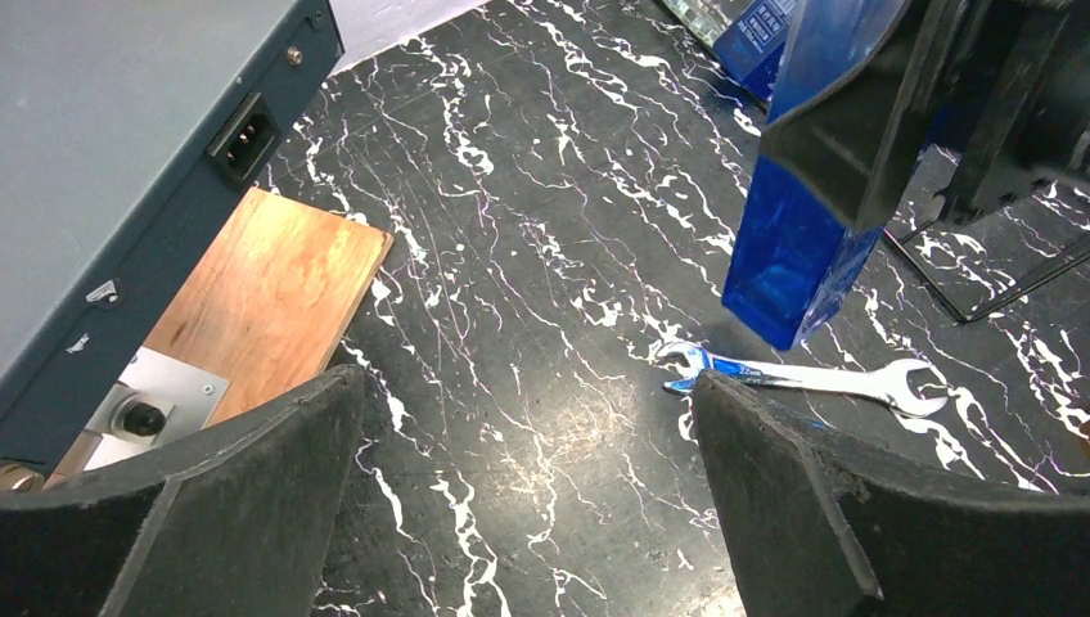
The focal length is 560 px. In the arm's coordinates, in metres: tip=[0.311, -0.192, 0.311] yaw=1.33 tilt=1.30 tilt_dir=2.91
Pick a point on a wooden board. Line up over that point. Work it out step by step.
Wooden board: at (251, 324)
Going straight down, the gripper lands at: (534, 497)
Error right in the picture ≈ -0.237 m
Error up in the picture ≈ 0.135 m
Picture right, in the arm's axes = (cos(yaw), sin(yaw)) = (cos(1.33), sin(1.33)) = (0.238, 0.971)
Picture up, in the arm's axes = (-sin(yaw), cos(yaw)) = (-0.971, 0.238)
Move = error right × picture right + error up × picture up = -0.237 × (0.238, 0.971) + 0.135 × (-0.971, 0.238) = (-0.187, -0.198) m
New position = tip + move = (0.311, -0.192) + (-0.187, -0.198) = (0.124, -0.390) m
Distance to move = √((-0.187)² + (-0.198)²) = 0.272 m
Lined up already (within 0.02 m)? 0.272 ≥ 0.02, so no
